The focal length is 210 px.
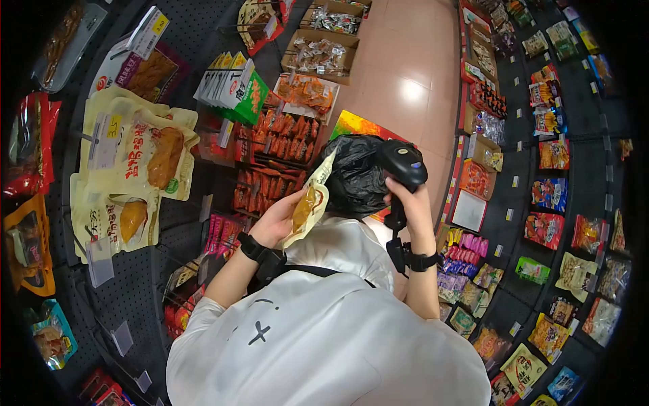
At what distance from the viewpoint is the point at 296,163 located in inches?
39.91

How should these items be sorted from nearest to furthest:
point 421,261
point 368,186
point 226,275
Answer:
point 421,261, point 226,275, point 368,186

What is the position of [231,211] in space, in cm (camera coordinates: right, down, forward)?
(-49.7, 4.7, 106.7)

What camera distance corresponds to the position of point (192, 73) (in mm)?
401

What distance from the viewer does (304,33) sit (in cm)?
102.0

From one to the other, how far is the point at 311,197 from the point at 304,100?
98.5cm

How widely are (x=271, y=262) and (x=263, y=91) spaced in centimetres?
55.7

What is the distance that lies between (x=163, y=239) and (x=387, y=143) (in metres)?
0.669

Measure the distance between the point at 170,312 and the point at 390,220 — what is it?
722 mm

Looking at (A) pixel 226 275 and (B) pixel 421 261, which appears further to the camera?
(A) pixel 226 275

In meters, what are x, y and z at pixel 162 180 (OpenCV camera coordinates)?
(-0.269, -0.039, 0.275)

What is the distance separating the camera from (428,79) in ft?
4.173

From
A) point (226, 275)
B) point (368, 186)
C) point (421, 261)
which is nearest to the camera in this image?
point (421, 261)

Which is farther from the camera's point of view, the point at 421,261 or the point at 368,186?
the point at 368,186

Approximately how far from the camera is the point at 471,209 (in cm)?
115.7

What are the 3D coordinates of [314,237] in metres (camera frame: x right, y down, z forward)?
(-0.016, 0.075, 0.461)

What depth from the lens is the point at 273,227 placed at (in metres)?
0.378

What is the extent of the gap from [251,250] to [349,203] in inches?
14.02

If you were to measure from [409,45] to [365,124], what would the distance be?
1.234 metres

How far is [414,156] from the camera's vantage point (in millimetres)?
322

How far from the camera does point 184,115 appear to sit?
299 millimetres

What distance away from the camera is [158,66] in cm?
25.3
